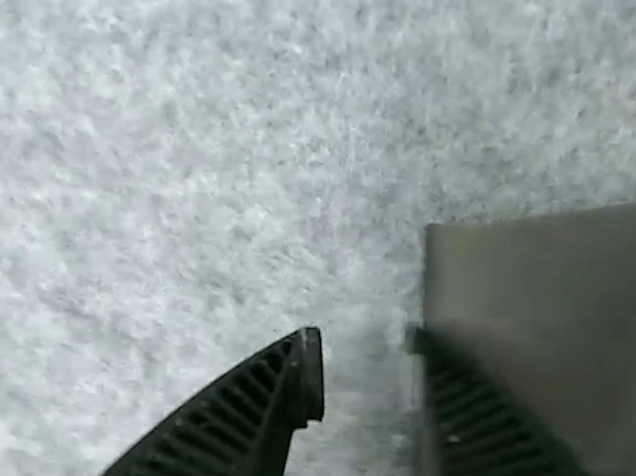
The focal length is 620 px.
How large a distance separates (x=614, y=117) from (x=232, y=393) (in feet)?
0.352

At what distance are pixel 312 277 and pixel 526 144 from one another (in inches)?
2.38

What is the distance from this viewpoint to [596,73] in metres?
0.142

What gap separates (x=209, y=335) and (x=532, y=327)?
79mm

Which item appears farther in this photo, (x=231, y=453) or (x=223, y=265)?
(x=223, y=265)

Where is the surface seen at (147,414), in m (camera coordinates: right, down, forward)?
(-0.044, 0.046, 0.164)

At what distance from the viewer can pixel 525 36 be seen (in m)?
0.139

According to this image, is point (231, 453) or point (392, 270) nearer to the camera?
point (231, 453)

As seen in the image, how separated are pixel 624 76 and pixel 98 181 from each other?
0.124m

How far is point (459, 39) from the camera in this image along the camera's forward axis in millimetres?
139

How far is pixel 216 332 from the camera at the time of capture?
15.8 cm

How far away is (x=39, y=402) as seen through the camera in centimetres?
16.3

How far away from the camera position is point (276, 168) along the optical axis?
146 mm

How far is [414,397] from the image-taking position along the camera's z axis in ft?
0.541

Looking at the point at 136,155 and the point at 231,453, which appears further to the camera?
the point at 136,155

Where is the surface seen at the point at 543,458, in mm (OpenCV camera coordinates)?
(32, 32, 89)

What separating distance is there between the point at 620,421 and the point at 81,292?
0.136 metres

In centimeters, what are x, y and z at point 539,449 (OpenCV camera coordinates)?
(3.3, 3.1, 9.1)

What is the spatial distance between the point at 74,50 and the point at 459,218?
95 mm

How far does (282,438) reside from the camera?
0.111 m

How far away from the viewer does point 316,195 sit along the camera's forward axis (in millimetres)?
148
